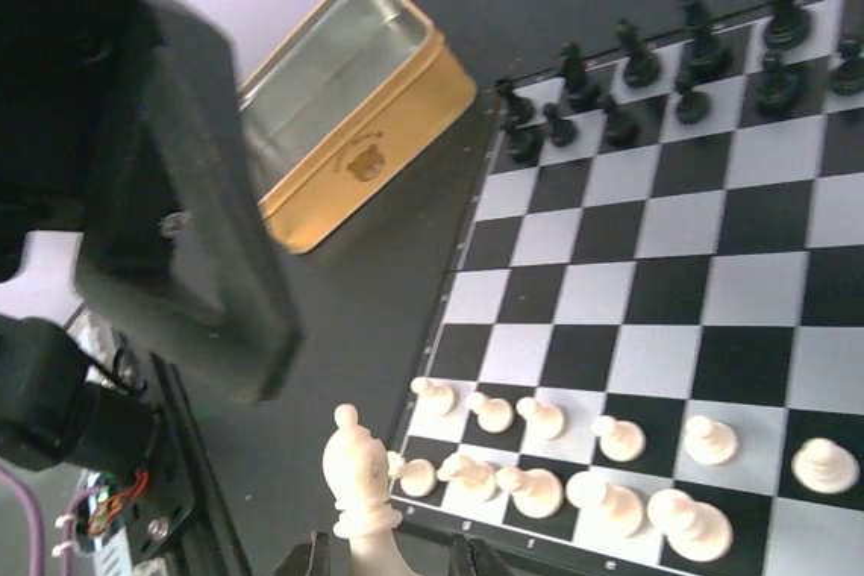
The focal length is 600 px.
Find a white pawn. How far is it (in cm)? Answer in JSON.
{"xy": [825, 469], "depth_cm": 18.4}
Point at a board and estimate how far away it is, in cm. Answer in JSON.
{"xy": [660, 281], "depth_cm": 25.1}
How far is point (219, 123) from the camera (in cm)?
10.2
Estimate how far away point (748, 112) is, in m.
0.258
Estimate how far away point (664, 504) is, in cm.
19.4
